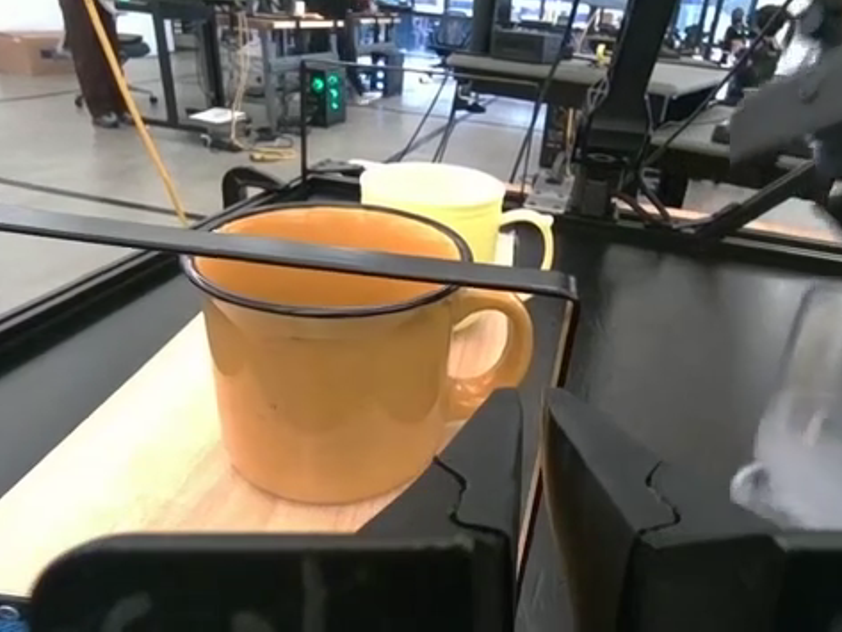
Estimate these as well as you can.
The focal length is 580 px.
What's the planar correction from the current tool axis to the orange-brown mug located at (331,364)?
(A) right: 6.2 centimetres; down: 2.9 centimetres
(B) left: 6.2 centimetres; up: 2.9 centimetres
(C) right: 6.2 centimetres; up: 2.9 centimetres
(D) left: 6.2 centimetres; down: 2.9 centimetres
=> (D)
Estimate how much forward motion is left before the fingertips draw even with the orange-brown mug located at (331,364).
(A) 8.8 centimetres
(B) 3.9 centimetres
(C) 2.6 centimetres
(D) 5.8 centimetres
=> (A)
